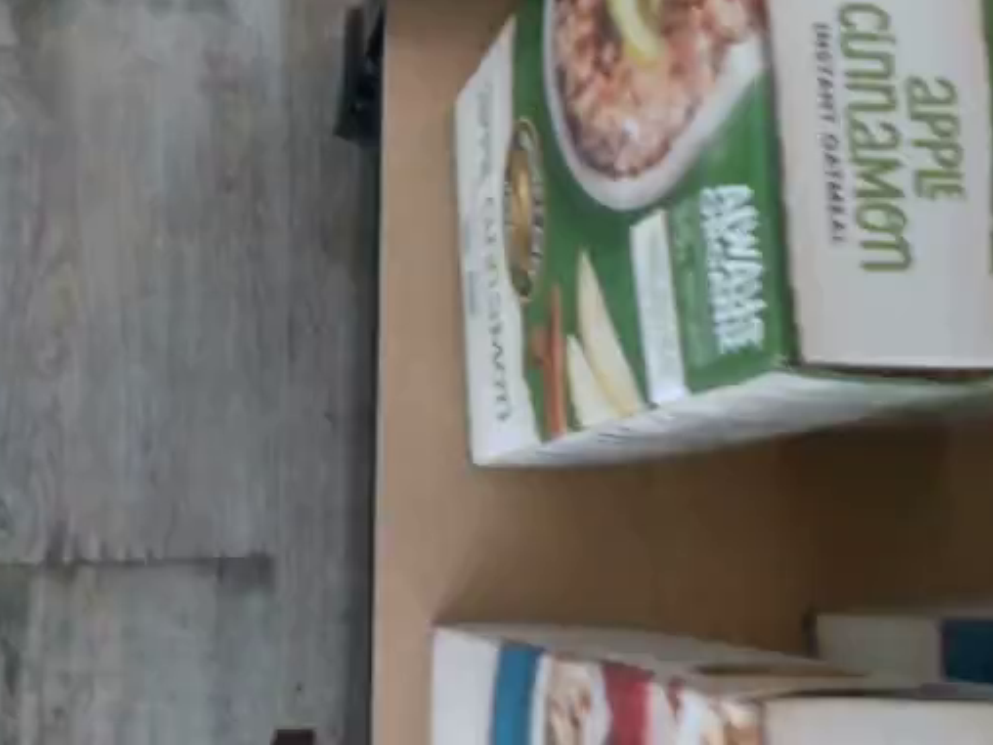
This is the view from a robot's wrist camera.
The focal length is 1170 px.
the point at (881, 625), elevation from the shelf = 4 centimetres
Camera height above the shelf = 38 centimetres
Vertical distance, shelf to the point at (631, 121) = 16 centimetres
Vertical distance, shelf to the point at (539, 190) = 10 centimetres
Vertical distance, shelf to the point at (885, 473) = 0 centimetres
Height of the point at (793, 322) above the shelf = 20 centimetres
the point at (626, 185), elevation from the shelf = 15 centimetres
